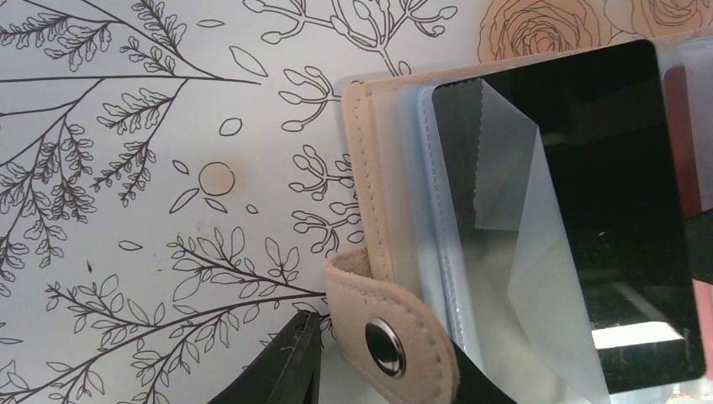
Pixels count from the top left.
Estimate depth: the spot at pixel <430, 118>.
8.9 cm
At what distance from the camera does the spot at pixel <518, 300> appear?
9.1 cm
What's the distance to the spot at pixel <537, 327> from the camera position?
9.2 cm
